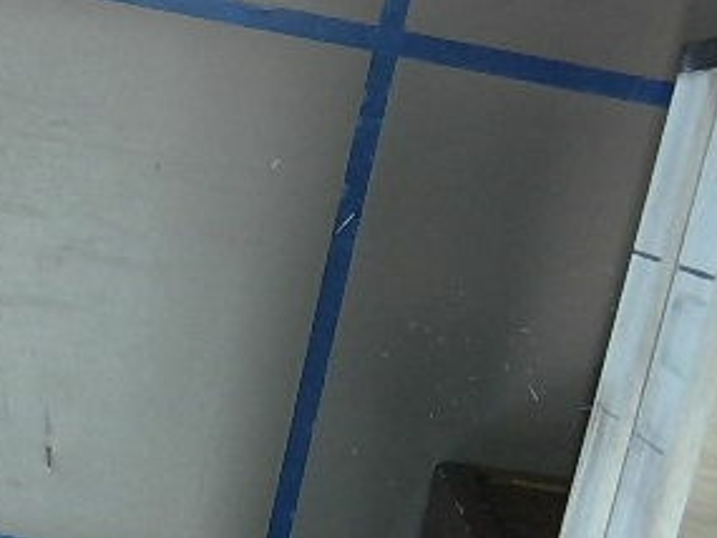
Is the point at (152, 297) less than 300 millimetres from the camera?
no
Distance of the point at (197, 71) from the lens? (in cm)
45.1
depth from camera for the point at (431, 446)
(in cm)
49.3
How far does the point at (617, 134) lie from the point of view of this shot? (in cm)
47.4
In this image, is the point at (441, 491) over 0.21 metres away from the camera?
yes
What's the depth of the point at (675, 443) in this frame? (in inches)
12.7
